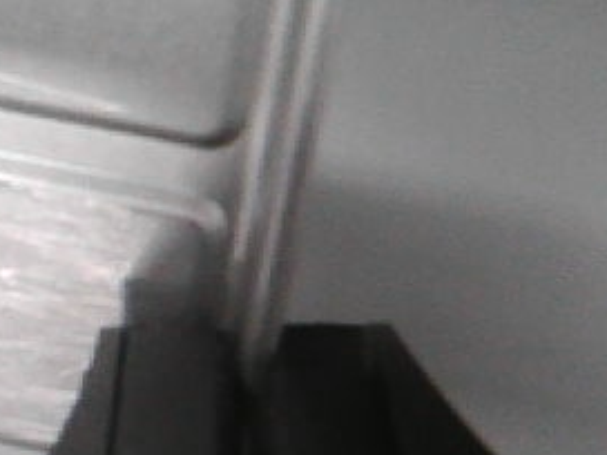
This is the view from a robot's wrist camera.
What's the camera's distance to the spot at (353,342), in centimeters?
approx. 10.7 centimeters
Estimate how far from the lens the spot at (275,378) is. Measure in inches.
approx. 4.0 inches
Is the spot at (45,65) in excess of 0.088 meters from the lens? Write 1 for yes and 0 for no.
1
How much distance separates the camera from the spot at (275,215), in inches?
approx. 4.4 inches
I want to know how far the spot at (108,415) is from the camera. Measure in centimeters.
approx. 9.5 centimeters
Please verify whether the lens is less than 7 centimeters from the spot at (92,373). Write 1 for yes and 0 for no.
0
